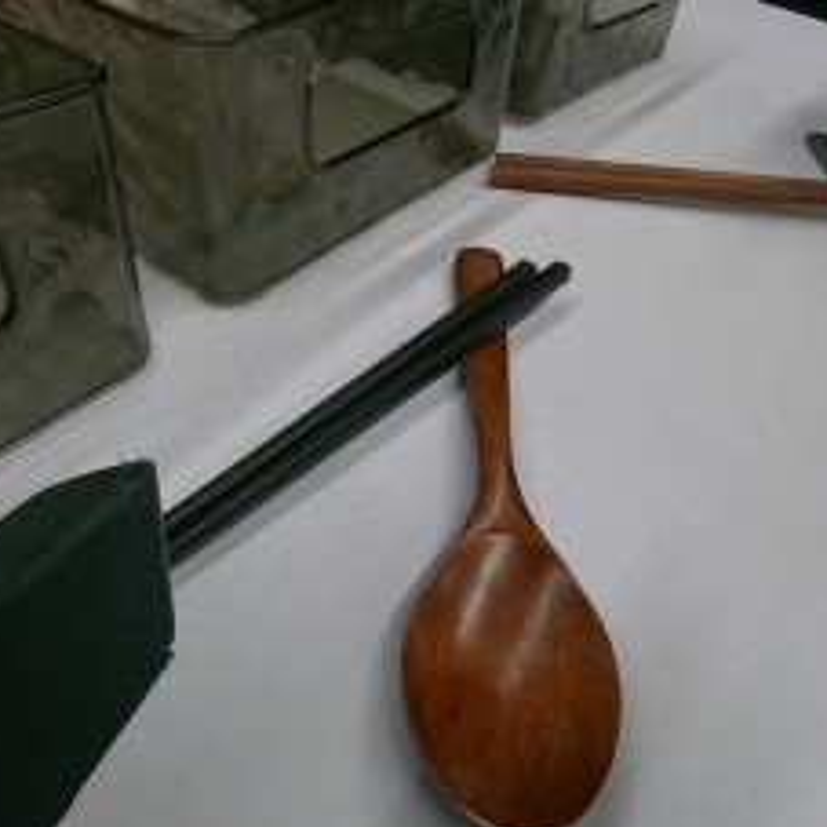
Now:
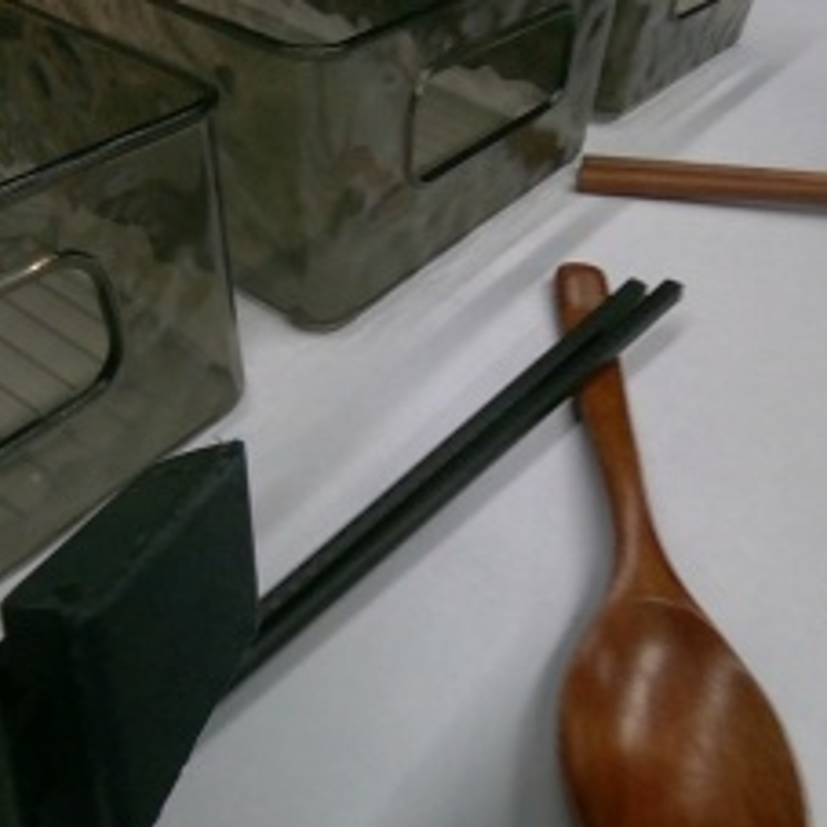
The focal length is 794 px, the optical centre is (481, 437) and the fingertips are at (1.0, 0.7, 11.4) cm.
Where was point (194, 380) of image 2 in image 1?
[100, 341]
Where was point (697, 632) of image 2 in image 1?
[542, 562]
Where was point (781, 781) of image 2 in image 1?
[603, 688]
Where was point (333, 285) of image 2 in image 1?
[242, 263]
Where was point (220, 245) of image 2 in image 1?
[118, 212]
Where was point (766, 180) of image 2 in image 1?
[667, 177]
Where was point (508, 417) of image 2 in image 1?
[390, 379]
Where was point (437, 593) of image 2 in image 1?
[312, 531]
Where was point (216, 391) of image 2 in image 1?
[122, 353]
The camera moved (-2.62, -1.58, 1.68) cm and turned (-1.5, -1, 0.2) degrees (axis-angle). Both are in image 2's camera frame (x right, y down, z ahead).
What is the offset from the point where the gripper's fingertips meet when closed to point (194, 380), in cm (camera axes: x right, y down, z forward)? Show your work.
Match in image 1: (100, 341)
Lens distortion: small
Without the rotation = (100, 341) rotated by (1.5, 1, -0.2) degrees = (115, 322)
Parallax in x = 115 - 194 = -79 px
Pixels from centre = 115 - 481 = -366 px
Depth = (focal length × move right - pixels from centre × move ahead) / parallax = (794 × (-2.62) - (-366) × 1.68) / (-79) = (-2080.28 - (-614.88)) / (-79) = -1465.4 / (-79) = 18.5 cm
Right of the camera = (x - centre x) × depth / focal length = (194 - 481) × 18.5 / 794 = -6.7 cm
Down from the camera = (y - centre y) × depth / focal length = (380 - 437) × 18.5 / 794 = -1.3 cm
Offset = (right, down, depth) - fingertips = (-6.7, -1.3, 18.5) - (1.0, 0.7, 11.4) = (-7.7, -2.0, 7.1) cm
Between the fingers? no
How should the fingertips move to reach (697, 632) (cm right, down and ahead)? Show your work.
Match in image 1: (542, 562)
Lens distortion: small
Without the rotation = (542, 562) rotated by (1.5, 1, -0.2) degrees = (556, 541)
Parallax in x = 556 - 697 = -141 px
Pixels from centre = 556 - 481 = 75 px
Depth = (focal length × move right - pixels from centre × move ahead) / parallax = (794 × (-2.62) - 75 × 1.68) / (-141) = (-2080.28 - 126) / (-141) = -2206.28 / (-141) = 15.6 cm
Right of the camera = (x - centre x) × depth / focal length = (697 - 481) × 15.6 / 794 = 4.2 cm
Down from the camera = (y - centre y) × depth / focal length = (632 - 437) × 15.6 / 794 = 3.8 cm
Offset = (right, down, depth) - fingertips = (4.2, 3.8, 15.6) - (1.0, 0.7, 11.4) = (3.2, 3.1, 4.2) cm
Between the fingers? no
